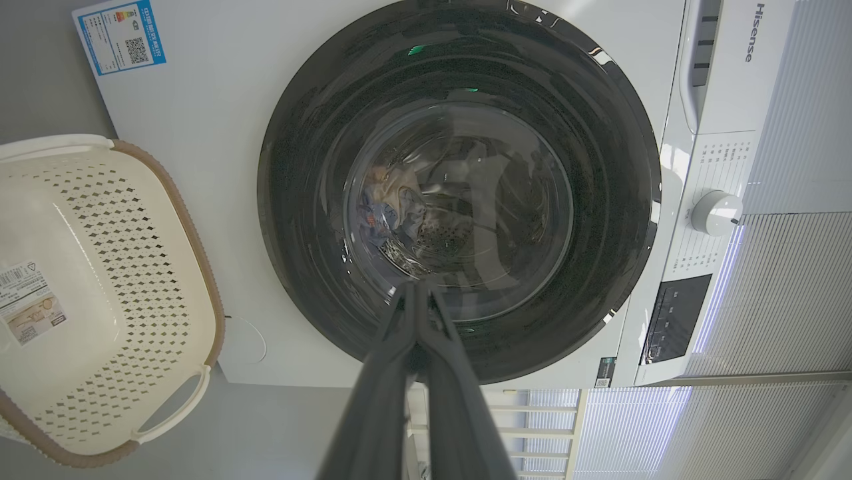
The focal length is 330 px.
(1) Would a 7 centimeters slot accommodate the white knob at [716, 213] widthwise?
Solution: Yes
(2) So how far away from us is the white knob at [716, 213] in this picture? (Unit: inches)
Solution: 13.9 inches
